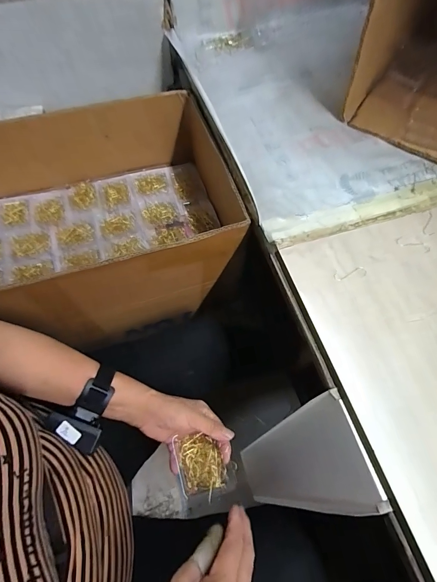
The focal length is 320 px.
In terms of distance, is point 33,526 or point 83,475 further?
point 83,475

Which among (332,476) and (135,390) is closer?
(332,476)

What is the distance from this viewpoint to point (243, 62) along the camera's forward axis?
1.942ft

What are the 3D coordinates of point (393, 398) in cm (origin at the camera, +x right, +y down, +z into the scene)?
(18.9, 11.6, 34.9)

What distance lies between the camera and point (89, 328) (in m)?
0.595

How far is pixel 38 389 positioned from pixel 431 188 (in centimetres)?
59.7

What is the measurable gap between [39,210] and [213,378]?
1.541 feet

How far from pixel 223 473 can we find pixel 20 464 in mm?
253

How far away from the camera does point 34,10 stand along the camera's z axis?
52.1cm

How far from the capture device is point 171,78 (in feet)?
2.241

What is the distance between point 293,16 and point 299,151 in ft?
1.182

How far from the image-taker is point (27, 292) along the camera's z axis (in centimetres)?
42.3

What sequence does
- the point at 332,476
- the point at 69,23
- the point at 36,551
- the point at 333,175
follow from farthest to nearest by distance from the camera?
1. the point at 69,23
2. the point at 333,175
3. the point at 332,476
4. the point at 36,551

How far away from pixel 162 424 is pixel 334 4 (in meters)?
0.839

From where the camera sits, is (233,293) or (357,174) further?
(233,293)

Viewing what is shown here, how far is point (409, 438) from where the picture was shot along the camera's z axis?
0.329 meters

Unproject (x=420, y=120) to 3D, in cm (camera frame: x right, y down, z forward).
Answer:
(32.6, -27.6, 52.2)

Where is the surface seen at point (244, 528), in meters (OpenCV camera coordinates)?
(0.026, 0.242, 0.329)

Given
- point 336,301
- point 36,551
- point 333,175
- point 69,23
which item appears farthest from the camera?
point 69,23

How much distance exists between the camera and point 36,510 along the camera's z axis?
0.260 m

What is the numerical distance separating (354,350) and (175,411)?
236mm

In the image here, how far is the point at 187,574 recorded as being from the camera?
29.1cm

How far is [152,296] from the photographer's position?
22.04 inches
